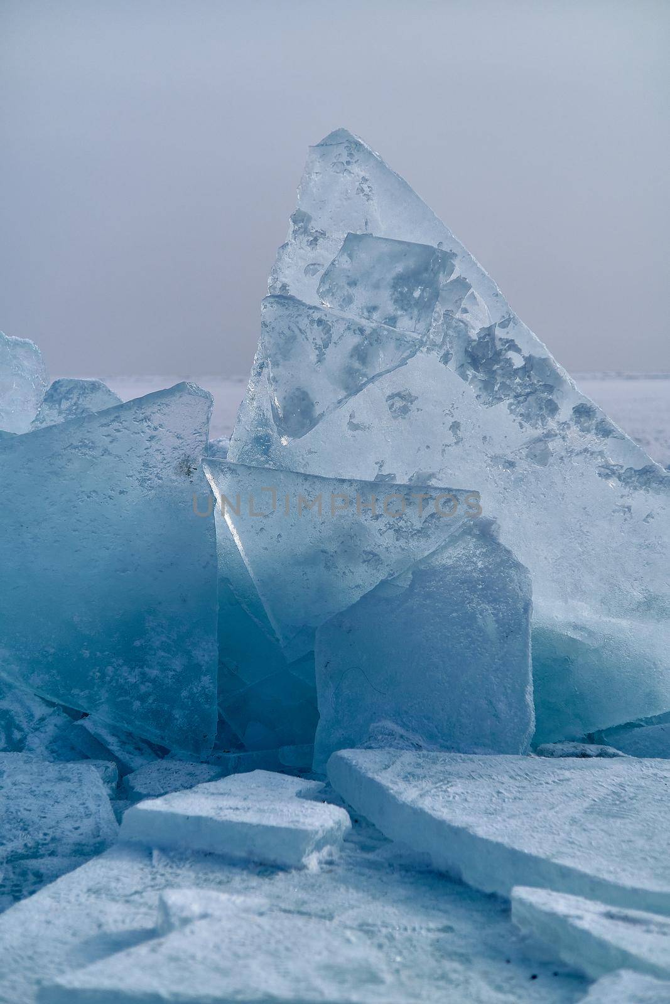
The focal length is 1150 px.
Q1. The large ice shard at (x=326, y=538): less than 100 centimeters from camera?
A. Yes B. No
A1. B

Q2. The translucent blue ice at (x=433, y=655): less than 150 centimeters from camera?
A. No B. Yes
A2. A

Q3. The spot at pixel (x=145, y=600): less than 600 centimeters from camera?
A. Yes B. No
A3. A

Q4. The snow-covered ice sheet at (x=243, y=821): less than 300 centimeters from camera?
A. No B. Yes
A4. B

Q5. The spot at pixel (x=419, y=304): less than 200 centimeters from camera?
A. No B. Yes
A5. A

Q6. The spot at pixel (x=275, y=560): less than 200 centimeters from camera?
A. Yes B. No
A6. B

